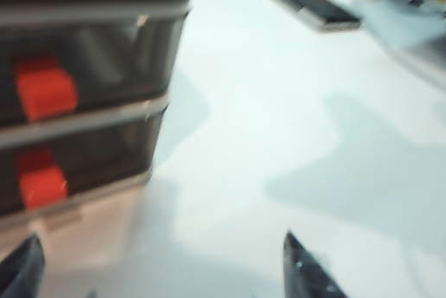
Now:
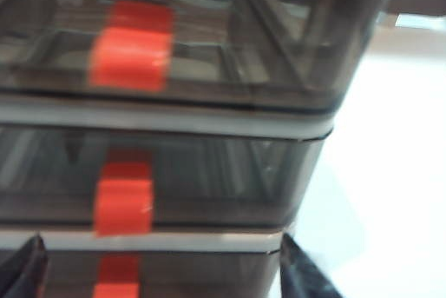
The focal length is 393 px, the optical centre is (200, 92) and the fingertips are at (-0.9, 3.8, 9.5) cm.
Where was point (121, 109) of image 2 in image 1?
[36, 6]
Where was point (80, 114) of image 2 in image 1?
[0, 15]
